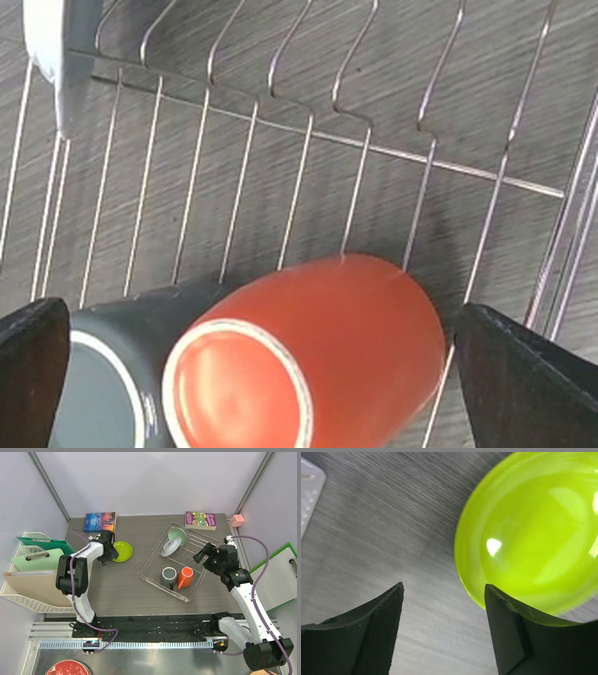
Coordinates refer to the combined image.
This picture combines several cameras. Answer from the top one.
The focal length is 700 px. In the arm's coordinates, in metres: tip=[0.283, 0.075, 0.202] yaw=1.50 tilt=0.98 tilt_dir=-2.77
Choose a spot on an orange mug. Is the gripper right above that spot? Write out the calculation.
Orange mug: pixel (323, 356)
Where the gripper would land: (491, 263)
Offset right in the picture: about -0.021 m
Offset up in the picture: about -0.024 m
Picture right, in the arm's axes = (cos(yaw), sin(yaw)) = (cos(1.50), sin(1.50)) = (0.071, 0.997)
Picture up, in the arm's axes = (-sin(yaw), cos(yaw)) = (-0.997, 0.071)
Move = offset right * picture right + offset up * picture up = -0.021 * (0.071, 0.997) + (-0.024) * (-0.997, 0.071) = (0.022, -0.023) m
Target = tip + move = (0.283, 0.075) + (0.022, -0.023) = (0.305, 0.052) m
Length of the move = sqrt(0.022^2 + (-0.023)^2) = 0.032 m
Lined up (within 0.02 m)? 0.032 >= 0.02, so no
